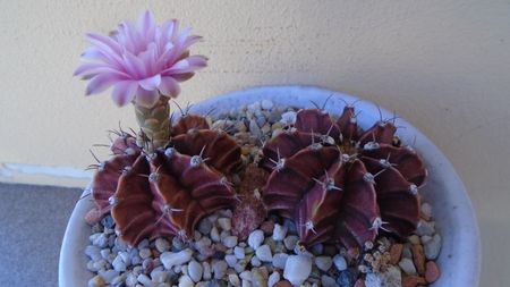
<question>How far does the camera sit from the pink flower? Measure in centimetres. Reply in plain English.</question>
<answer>The pink flower appears at a camera distance of 25.2 cm.</answer>
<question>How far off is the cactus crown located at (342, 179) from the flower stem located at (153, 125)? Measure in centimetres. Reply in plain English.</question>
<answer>The flower stem located at (153, 125) and the cactus crown located at (342, 179) are 7.2 cm apart.</answer>
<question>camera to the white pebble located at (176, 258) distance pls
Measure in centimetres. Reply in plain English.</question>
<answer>The camera's distance to the white pebble located at (176, 258) comes out to 28.5 cm.</answer>
